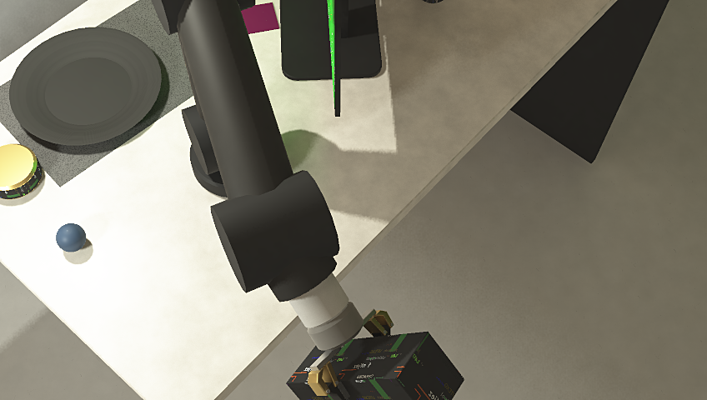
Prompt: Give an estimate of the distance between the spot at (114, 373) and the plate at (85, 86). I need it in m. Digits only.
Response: 0.95

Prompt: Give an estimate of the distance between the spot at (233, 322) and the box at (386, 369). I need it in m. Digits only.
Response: 0.36

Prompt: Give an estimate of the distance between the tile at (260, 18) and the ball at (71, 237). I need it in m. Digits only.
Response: 0.52

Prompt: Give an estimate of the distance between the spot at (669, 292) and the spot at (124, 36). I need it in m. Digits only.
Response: 1.55

